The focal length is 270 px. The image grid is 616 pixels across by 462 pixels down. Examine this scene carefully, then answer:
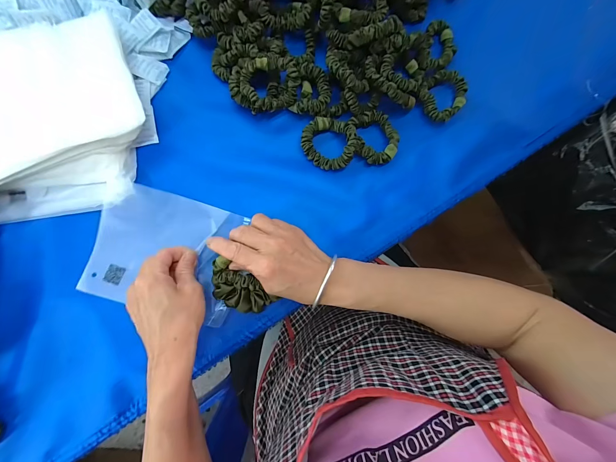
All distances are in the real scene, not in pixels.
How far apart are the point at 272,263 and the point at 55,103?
0.300 meters

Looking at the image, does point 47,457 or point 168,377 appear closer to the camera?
point 168,377

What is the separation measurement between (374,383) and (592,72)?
0.508 metres

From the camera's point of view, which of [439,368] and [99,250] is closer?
[439,368]

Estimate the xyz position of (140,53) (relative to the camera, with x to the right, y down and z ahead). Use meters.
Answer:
(-0.211, -0.225, 0.340)

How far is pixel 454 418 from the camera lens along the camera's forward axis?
7.80 inches

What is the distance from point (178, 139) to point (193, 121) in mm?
30

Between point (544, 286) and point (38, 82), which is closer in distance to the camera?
point (38, 82)

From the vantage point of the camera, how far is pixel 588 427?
177 millimetres

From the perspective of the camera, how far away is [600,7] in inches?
15.19

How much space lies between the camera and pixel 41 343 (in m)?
0.310

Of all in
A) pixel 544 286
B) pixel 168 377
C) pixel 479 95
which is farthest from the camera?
pixel 544 286

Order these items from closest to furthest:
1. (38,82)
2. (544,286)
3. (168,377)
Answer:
(168,377) < (38,82) < (544,286)

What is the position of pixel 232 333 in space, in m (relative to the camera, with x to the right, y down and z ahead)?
(-0.089, 0.121, 0.317)

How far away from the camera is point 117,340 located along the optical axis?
307mm

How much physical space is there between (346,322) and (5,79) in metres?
0.492

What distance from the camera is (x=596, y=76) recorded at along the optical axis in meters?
0.369

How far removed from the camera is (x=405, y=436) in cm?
21.3

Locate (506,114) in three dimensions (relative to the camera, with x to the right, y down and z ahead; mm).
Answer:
(269, -158, 365)

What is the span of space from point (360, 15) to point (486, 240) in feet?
1.849

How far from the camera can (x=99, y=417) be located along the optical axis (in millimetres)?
300

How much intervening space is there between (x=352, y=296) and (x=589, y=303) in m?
0.483

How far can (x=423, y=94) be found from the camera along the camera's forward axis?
0.346m
